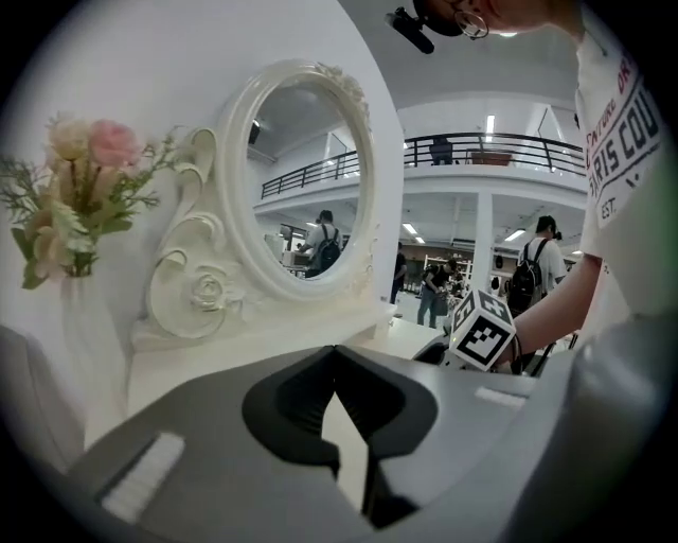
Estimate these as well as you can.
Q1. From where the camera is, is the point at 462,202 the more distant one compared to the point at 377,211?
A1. Yes

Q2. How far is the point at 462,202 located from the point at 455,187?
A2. 54.3 cm

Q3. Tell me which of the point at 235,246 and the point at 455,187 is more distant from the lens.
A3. The point at 455,187

